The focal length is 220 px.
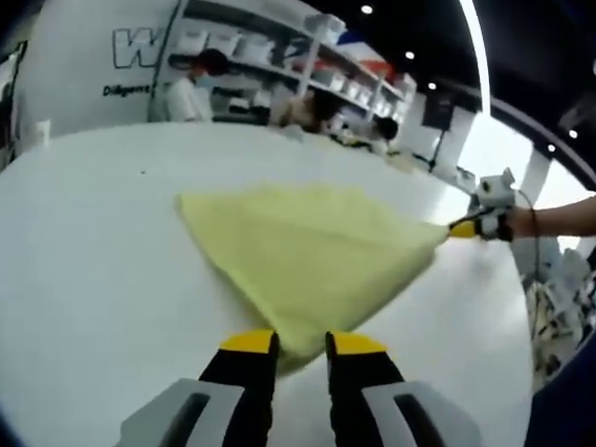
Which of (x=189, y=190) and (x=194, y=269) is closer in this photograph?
(x=194, y=269)

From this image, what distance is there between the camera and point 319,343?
13.5 centimetres

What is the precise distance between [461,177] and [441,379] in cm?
393.3

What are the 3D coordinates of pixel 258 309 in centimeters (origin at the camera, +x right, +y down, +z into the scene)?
(-2.9, 6.2, 15.0)

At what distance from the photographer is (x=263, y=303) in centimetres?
15.4

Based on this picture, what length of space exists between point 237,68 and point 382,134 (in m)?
1.873

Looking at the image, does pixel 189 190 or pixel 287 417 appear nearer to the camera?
pixel 287 417

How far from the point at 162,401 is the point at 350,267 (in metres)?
0.202

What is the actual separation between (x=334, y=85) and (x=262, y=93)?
1008 millimetres

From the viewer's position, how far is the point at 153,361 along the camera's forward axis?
92mm

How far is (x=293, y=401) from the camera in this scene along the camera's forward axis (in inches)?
3.87

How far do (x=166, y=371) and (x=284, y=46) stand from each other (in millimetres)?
3397

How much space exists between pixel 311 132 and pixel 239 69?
1.510m

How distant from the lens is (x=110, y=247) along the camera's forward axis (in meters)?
0.153

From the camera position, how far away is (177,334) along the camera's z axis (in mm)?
115

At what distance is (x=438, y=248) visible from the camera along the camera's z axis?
13.23 inches

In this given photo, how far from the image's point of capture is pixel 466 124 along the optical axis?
389.4cm

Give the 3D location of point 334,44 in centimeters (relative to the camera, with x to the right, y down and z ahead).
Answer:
(46.4, -229.4, 212.9)

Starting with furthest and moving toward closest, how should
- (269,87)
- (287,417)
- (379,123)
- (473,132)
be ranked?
(473,132) → (269,87) → (379,123) → (287,417)

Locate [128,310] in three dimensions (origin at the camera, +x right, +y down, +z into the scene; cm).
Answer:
(-11.9, 5.9, 11.3)

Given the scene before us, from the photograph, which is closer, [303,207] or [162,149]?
[303,207]

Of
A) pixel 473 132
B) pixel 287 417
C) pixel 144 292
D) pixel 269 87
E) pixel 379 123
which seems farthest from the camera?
pixel 473 132

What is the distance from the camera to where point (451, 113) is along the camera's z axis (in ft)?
4.573
